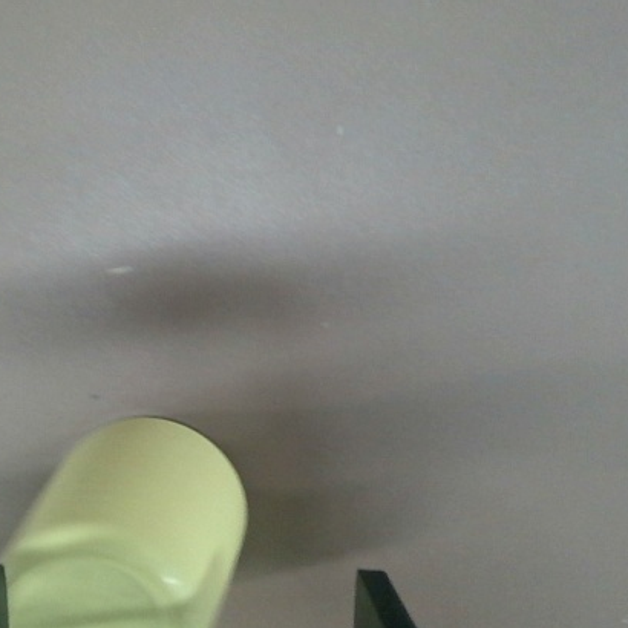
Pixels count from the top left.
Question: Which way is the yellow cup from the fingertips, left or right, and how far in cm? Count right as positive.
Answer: -1.5

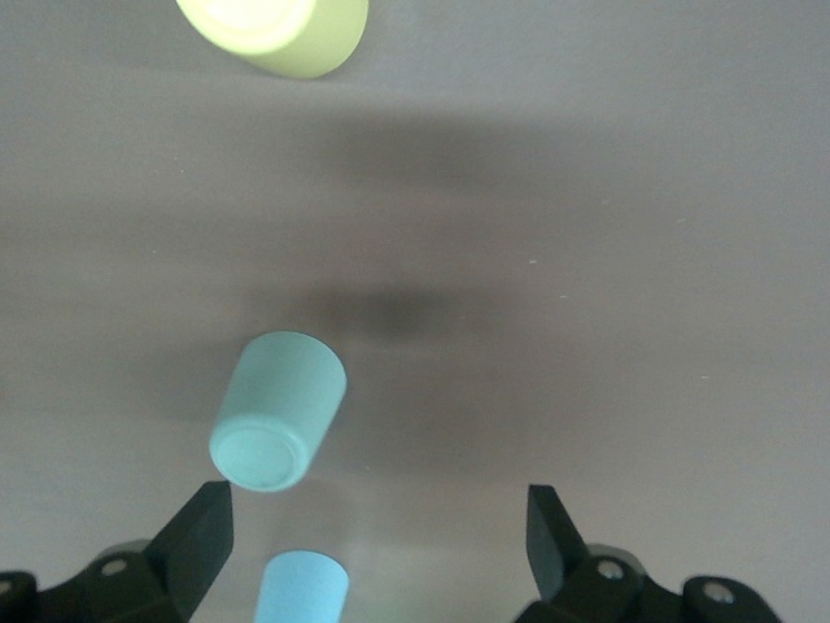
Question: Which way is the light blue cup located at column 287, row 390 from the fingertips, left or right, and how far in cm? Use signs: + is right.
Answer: -6.5

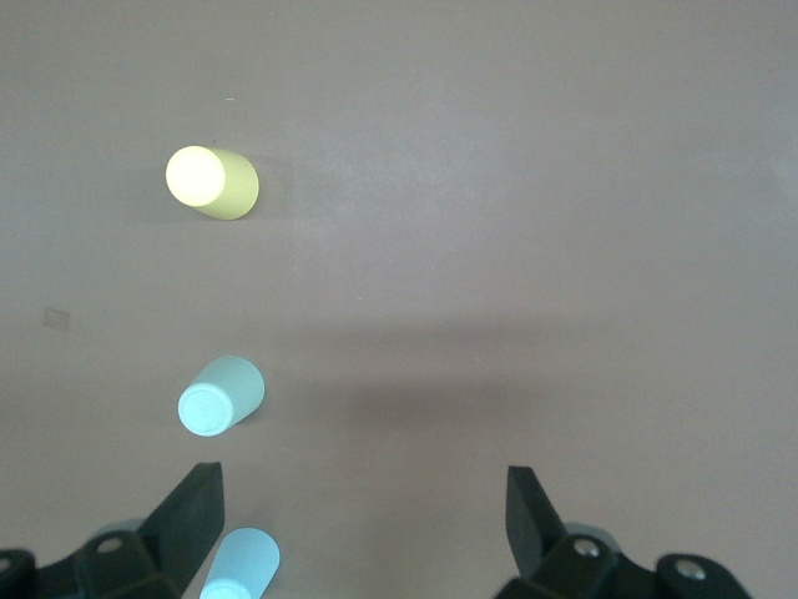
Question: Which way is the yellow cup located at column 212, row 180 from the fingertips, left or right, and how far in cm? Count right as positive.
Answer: -16.5

